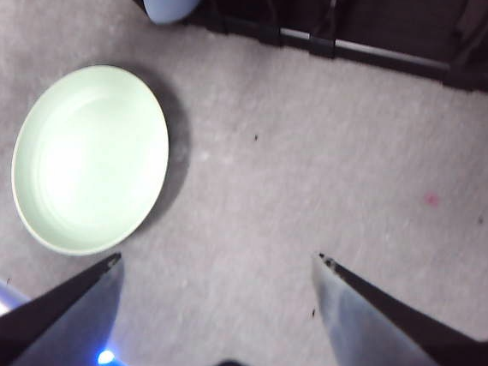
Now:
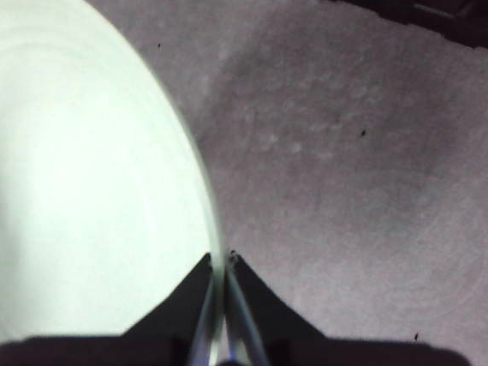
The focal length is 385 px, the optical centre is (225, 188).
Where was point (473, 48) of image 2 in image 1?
[334, 60]
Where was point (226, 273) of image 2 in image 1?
on the gripper
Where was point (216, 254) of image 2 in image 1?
moved
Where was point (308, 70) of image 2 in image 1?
[210, 91]
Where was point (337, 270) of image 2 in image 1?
[244, 259]
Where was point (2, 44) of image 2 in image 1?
out of view
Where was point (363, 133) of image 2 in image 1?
[256, 137]
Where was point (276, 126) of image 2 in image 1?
[188, 139]
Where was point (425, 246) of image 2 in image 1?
[312, 228]
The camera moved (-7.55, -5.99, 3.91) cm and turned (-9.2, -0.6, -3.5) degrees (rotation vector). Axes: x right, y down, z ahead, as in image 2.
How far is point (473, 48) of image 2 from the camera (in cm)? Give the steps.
Match in image 1: (334, 60)
Lens distortion: small
Without the rotation = (334, 60) rotated by (9.2, 0.6, 3.5) degrees = (356, -6)
Parallax in x = 356 - 473 = -117 px
Pixels from centre = 356 - 225 = 131 px
Depth = (focal length * move right - pixels from centre * move ahead) / parallax = (385 * (-7.55) - 131 * 3.91) / (-117) = (-2906.75 - 512.21) / (-117) = -3418.96 / (-117) = 29.2 cm
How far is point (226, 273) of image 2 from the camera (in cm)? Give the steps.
Match in image 1: it moves with the camera, so can't triangulate
Depth by eye ≈ 11.4 cm
